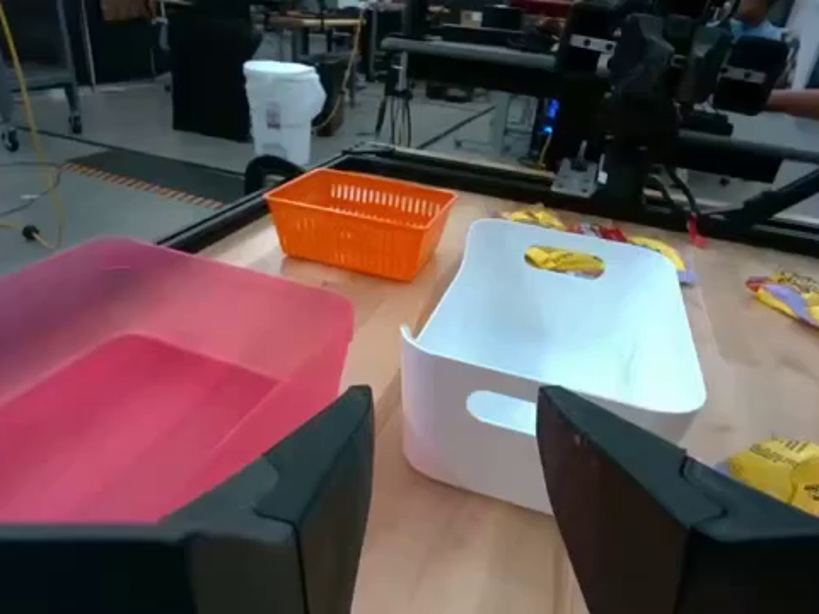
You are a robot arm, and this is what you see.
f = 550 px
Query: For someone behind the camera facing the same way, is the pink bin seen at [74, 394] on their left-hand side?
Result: Yes.
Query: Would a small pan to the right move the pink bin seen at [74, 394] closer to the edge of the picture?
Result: Yes.
